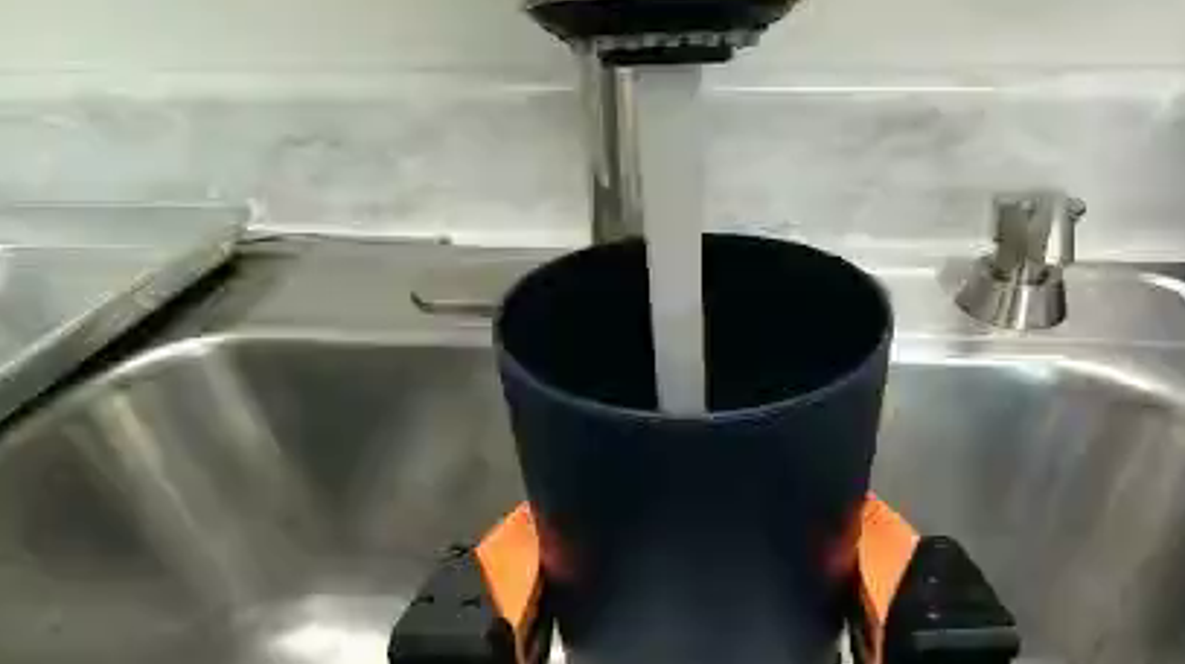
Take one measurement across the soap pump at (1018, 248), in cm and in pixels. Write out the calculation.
Real size ≈ 6.6 cm
Edge pixels: (1005, 327), (1029, 189)
Size in the image = √((1029 − 1005)² + (327 − 189)²) = 140 px
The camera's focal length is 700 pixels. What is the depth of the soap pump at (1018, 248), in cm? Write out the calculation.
Depth = focal length × real size ÷ size in the image = 700 × 6.6 ÷ 140 = 33.0 cm
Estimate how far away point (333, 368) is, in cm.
37.3
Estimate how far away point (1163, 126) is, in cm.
38.2
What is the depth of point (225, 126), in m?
0.439
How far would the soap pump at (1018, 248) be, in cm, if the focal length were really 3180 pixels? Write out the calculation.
Depth = focal length × real size ÷ size in the image = 3180 × 6.6 ÷ 140 = 149.9 cm
